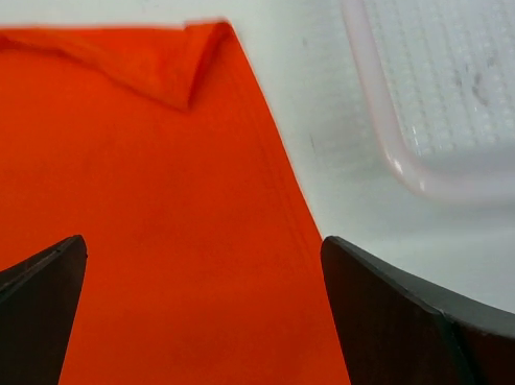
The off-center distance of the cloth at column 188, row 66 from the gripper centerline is 14 millimeters to the left.
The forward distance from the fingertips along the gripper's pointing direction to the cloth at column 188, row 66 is 214 millimeters.
